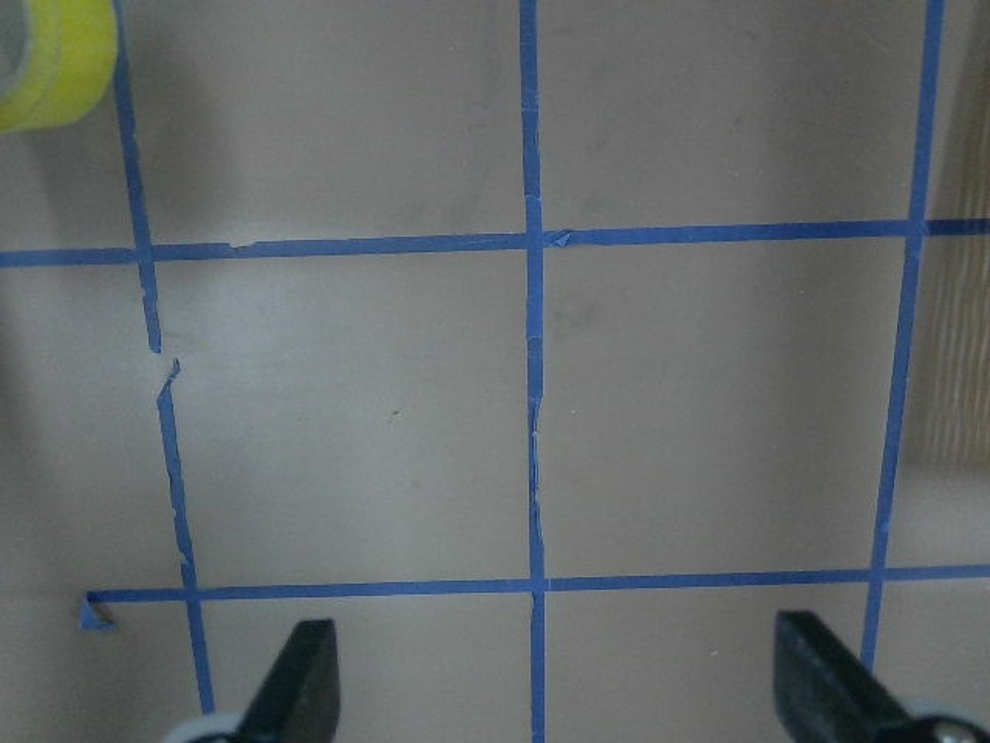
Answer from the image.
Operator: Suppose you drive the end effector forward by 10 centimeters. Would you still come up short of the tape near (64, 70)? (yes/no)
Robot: yes
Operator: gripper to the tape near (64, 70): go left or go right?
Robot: left
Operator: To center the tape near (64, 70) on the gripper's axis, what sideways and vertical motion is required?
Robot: left: 23.8 centimeters, up: 18.9 centimeters
